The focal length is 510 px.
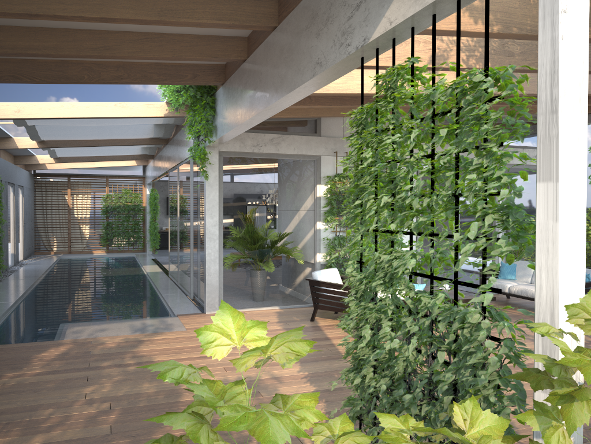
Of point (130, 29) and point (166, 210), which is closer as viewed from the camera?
point (130, 29)

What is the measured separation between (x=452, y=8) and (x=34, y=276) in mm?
13163

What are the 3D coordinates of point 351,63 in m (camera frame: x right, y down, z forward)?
(0.39, -1.11, 3.58)

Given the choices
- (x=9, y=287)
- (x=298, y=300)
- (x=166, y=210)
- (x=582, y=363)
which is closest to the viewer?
(x=582, y=363)

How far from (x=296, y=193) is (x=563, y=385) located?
25.3 ft

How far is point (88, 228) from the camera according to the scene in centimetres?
2076

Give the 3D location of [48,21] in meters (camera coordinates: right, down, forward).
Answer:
(-2.41, -1.96, 5.01)

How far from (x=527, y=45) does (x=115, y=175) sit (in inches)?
691

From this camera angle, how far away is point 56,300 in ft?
33.0

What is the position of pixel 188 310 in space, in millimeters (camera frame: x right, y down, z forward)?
(-1828, 1513, 8739)

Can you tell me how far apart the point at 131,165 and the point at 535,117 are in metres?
14.2

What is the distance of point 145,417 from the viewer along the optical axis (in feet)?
13.6

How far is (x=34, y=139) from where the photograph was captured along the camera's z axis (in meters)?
11.5

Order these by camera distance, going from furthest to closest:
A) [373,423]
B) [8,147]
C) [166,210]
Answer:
[166,210], [8,147], [373,423]

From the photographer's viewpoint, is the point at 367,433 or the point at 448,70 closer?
the point at 367,433

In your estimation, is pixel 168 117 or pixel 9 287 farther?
pixel 9 287

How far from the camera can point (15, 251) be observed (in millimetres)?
15495

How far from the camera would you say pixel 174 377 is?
0.92 m

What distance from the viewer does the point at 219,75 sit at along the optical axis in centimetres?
697

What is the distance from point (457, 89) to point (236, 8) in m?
2.98

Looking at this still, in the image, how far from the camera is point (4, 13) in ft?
13.4

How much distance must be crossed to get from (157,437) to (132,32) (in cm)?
404

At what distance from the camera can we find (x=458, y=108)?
2.50 m
